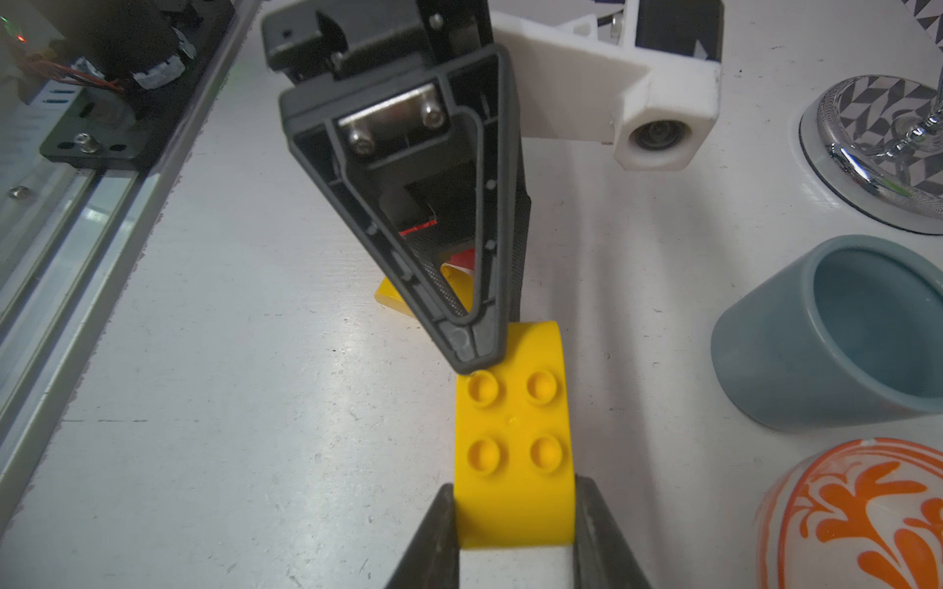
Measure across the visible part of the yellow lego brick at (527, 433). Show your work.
Real size: about 3.1 cm
Edges: (455, 437), (570, 432)
Size in the image = sqrt((570 - 455)^2 + (437 - 432)^2) = 115 px
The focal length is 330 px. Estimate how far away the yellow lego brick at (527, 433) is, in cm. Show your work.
Depth = focal length * real size / size in the image = 330 * 3.1 / 115 = 8.9 cm
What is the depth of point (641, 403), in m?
0.19
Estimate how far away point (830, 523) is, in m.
0.14
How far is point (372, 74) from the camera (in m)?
0.09
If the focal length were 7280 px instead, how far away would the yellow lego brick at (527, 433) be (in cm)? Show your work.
Depth = focal length * real size / size in the image = 7280 * 3.1 / 115 = 196.2 cm
